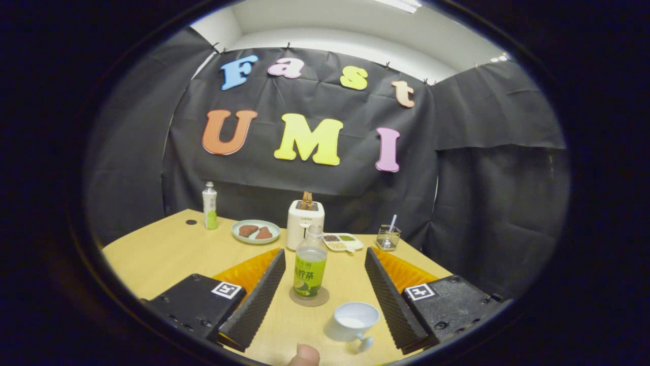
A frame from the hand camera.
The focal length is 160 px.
In the real scene, point (x=297, y=85) and the coaster near (x=310, y=297) are separated by 1.149 m, point to point.
In the real scene, point (x=466, y=223) and point (x=312, y=180) are separated by 0.976 m, point to point.
In the real scene, point (x=242, y=140) and point (x=379, y=246) are separated by 0.887 m, point to point.
In the real scene, point (x=446, y=225) and point (x=346, y=159) are separated by 0.822 m, point to point.
Along the camera's viewing axis, the coaster near (x=310, y=297) is 0.284 m out.
The distance from the camera to point (x=346, y=159) is 0.874 m.
Seen from the camera, point (x=312, y=180) lies at a depth of 0.837 m.
